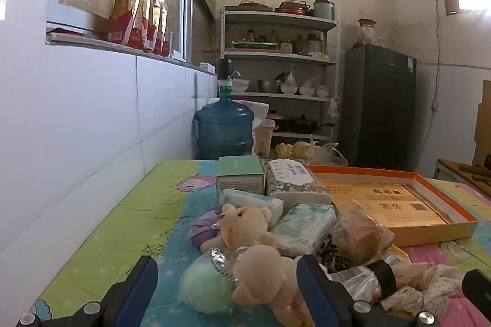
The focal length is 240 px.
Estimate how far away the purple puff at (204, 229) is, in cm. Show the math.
True size ≈ 4.2 cm
Edge pixels: (191, 241), (219, 217)
Size in the image = √((219 − 191)² + (241 − 217)²) = 37 px
Distance = focal length × true size ÷ size in the image = 240 × 4.2 ÷ 37 = 27.2 cm
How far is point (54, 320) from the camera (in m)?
0.062
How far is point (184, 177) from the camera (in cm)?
48.7
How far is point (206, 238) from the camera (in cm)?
26.4
